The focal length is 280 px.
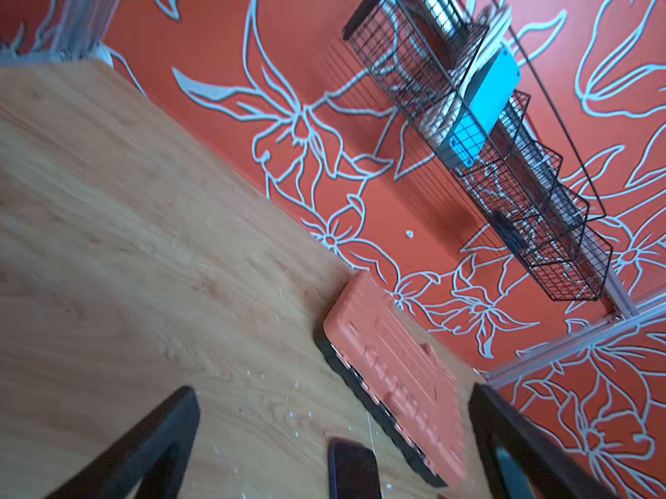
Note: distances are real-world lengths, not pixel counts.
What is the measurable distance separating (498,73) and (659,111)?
35.0 centimetres

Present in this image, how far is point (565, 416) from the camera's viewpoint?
2.413 feet

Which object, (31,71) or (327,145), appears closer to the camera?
(31,71)

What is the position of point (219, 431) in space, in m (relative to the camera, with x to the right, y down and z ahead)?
(-0.098, 0.146, 0.244)

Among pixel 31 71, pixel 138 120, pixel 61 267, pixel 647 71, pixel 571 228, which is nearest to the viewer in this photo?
pixel 61 267

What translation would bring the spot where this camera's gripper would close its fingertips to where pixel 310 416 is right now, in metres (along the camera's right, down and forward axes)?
(-0.025, 0.128, 0.224)

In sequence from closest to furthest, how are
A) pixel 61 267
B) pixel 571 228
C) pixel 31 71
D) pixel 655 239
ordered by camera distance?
pixel 61 267, pixel 31 71, pixel 571 228, pixel 655 239

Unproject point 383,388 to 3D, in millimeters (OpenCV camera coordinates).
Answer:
(65, 167, 367)

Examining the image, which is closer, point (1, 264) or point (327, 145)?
point (1, 264)

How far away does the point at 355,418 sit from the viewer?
14.48 inches

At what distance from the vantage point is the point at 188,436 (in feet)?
0.309

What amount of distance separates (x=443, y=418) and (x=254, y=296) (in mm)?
316

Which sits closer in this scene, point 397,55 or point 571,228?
point 397,55

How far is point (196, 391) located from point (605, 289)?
2.922ft

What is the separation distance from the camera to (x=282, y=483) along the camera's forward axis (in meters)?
0.259

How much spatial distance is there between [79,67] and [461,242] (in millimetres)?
698

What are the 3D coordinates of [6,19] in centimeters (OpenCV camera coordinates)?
(-39.3, -25.9, 32.5)

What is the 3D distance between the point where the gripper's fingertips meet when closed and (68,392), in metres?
0.204

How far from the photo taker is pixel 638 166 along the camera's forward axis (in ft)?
1.718

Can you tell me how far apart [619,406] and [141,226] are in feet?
3.377

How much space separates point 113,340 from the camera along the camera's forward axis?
0.733ft

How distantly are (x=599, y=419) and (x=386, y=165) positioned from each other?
77.9cm

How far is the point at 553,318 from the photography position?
0.756 meters

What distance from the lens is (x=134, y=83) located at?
42.2 cm

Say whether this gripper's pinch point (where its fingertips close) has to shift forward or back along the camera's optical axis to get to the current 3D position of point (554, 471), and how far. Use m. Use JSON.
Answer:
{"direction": "back", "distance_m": 0.033}

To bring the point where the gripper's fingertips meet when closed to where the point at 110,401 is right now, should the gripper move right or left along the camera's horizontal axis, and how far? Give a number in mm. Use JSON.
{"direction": "left", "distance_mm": 159}

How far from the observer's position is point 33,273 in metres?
0.210
